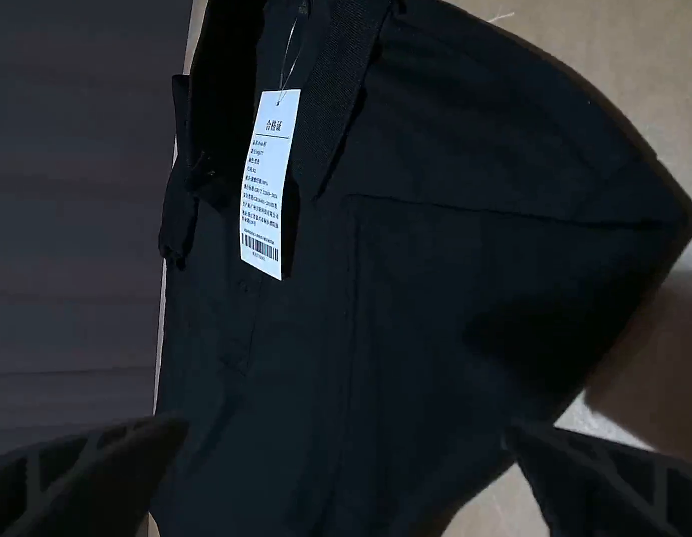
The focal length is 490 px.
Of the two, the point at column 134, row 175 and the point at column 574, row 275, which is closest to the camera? point at column 574, row 275
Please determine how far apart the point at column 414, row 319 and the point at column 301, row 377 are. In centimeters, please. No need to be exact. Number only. 11
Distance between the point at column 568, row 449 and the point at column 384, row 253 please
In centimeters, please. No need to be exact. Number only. 13
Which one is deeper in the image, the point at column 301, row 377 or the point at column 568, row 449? point at column 301, row 377
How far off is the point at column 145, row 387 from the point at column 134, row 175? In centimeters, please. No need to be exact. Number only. 57
